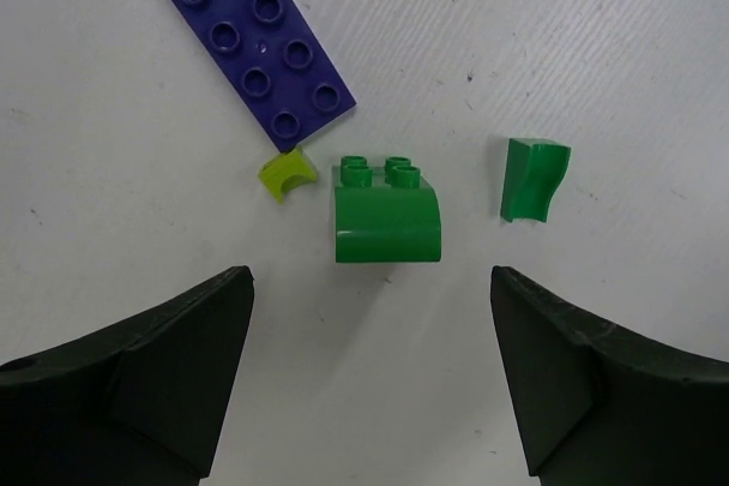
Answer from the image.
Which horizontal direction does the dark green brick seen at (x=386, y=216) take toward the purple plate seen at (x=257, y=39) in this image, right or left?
left

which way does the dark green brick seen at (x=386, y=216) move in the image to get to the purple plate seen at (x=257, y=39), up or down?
up

